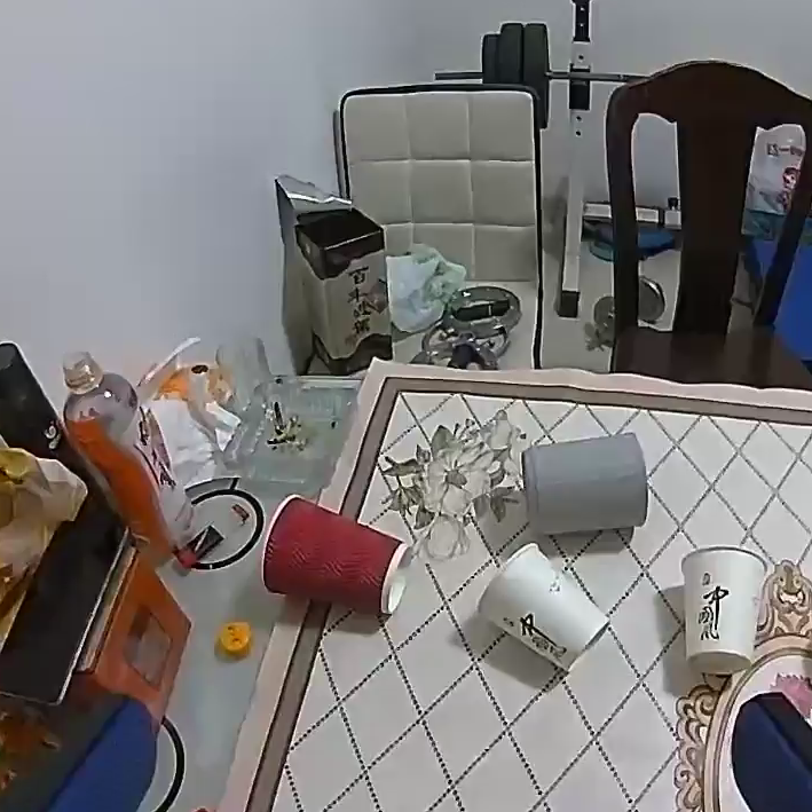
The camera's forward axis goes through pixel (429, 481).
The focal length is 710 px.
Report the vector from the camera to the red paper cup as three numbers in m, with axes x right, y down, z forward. (-0.096, 0.053, 0.576)
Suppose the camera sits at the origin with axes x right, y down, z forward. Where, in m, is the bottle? (-0.275, -0.050, 0.548)
